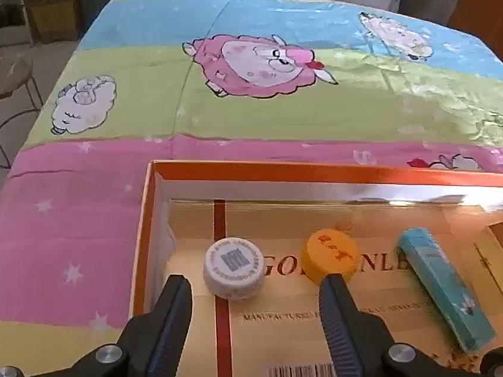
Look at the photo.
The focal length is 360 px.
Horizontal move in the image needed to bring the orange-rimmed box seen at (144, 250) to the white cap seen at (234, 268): right.
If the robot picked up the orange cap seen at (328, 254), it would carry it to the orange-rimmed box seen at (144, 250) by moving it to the left in the frame.
